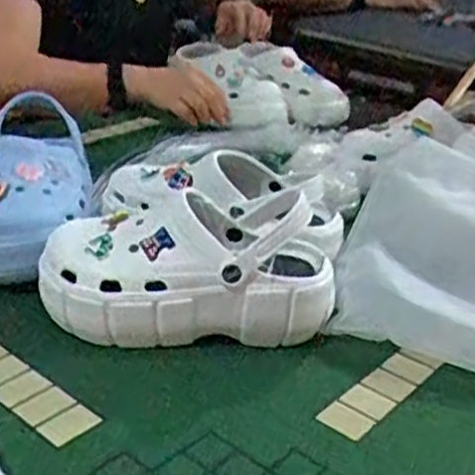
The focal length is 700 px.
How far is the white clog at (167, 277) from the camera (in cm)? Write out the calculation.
Endpoints: (37, 270), (334, 271)
Actual size ≈ 27.4 cm
Size in pixels = sqrt((334 - 37)^2 + (271 - 270)^2) = 297 px
Distance from the camera = focal length * actual size / size in pixels = 700 * 27.4 / 297 = 64.6 cm
